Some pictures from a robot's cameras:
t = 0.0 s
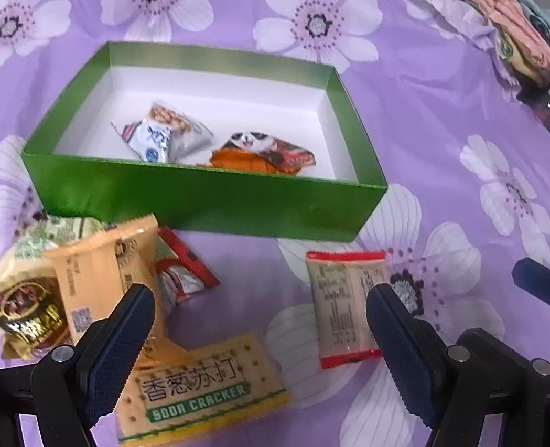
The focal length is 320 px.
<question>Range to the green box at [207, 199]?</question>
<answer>~8.5 inches</answer>
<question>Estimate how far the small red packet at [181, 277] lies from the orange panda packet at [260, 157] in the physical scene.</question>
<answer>~3.9 inches</answer>
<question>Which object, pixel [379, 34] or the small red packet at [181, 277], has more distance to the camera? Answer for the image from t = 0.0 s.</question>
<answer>pixel [379, 34]</answer>
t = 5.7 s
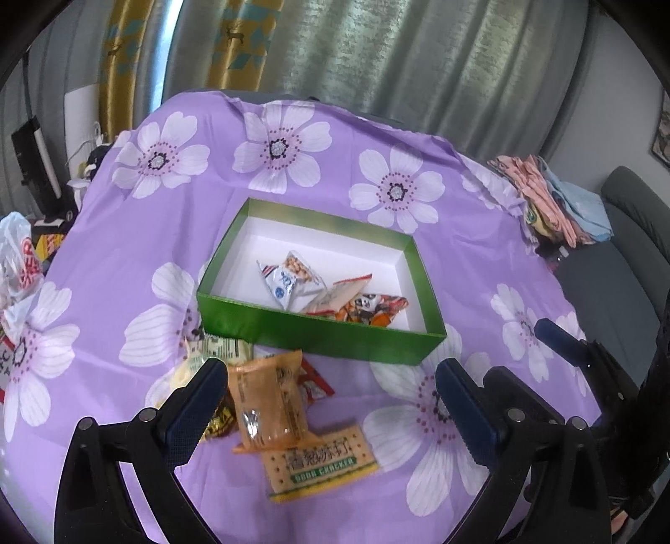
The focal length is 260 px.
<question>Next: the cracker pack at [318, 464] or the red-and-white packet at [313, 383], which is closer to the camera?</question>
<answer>the cracker pack</answer>
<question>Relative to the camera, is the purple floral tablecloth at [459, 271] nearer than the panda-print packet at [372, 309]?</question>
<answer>no</answer>
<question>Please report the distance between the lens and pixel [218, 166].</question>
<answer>~19.6 inches</answer>
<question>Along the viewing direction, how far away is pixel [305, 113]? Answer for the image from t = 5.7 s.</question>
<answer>~18.7 inches</answer>
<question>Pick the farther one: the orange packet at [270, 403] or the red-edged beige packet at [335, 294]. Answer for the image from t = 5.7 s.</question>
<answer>the red-edged beige packet</answer>
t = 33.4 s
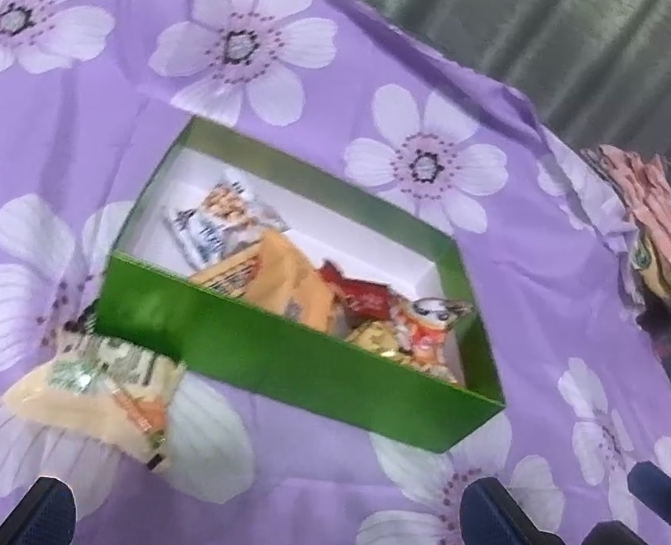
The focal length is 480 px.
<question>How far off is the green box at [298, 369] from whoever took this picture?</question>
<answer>~10.8 inches</answer>
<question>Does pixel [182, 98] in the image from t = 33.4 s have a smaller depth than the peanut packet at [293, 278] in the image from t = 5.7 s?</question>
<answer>no</answer>
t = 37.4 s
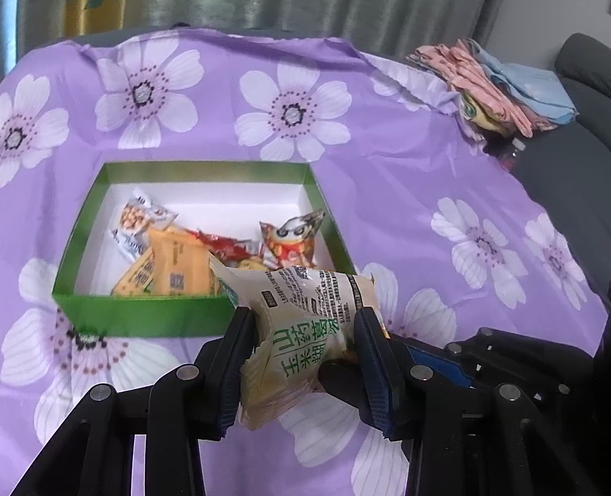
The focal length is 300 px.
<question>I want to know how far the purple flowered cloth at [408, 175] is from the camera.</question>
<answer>~21.9 inches</answer>
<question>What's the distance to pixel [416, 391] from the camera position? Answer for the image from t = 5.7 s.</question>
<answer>~11.0 inches</answer>
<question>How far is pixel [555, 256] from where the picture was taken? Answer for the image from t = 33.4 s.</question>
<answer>~26.7 inches</answer>
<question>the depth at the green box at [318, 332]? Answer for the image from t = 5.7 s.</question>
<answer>~9.8 inches</answer>
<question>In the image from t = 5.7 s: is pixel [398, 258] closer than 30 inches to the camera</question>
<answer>yes</answer>
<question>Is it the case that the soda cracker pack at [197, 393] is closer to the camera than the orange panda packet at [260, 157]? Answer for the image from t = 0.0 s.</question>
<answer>yes</answer>
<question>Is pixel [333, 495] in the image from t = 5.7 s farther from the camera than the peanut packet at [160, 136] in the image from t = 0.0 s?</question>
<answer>no</answer>
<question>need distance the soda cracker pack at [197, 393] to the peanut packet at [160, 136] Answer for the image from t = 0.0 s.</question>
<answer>~7.5 inches</answer>
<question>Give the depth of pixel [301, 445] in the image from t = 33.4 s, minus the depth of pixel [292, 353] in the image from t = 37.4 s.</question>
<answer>7.2 inches</answer>
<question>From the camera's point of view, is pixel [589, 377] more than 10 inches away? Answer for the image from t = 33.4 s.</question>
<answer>yes</answer>
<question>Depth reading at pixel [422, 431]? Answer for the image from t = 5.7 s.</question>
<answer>~9.6 inches</answer>
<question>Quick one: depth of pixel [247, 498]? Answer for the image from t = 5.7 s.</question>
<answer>~6.2 inches</answer>
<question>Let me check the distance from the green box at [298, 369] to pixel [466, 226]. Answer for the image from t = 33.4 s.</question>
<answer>~17.7 inches</answer>
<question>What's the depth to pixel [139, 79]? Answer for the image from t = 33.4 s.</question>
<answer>~20.8 inches</answer>
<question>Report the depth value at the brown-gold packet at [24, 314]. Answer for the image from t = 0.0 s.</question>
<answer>~5.3 inches</answer>
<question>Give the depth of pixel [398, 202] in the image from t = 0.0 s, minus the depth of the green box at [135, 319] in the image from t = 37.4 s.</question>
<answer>3.7 inches</answer>
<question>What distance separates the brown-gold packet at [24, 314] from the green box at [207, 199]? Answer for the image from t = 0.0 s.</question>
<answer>~5.6 inches</answer>
